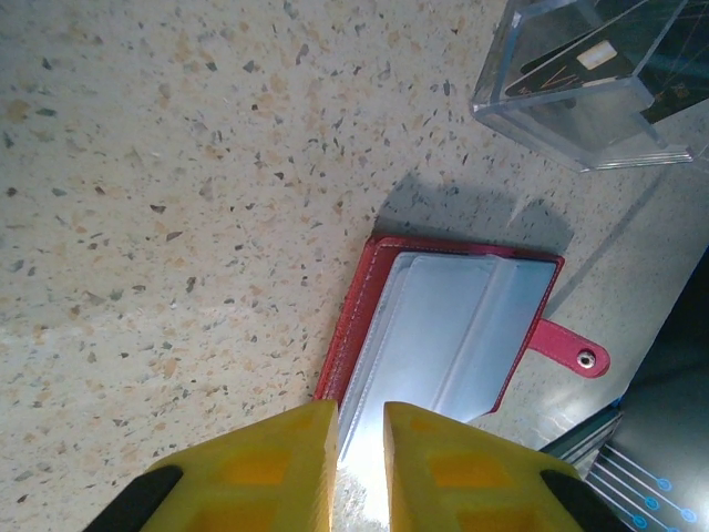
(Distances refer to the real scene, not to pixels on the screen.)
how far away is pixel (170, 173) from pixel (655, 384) 0.743 metres
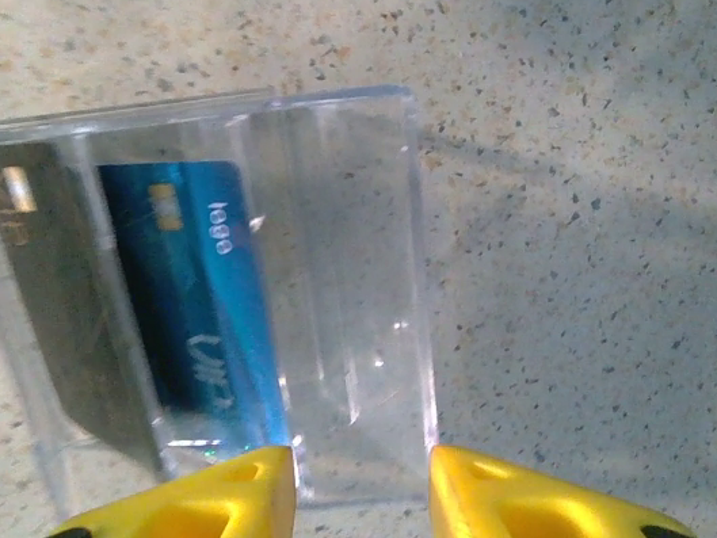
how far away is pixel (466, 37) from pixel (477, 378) 0.122 metres
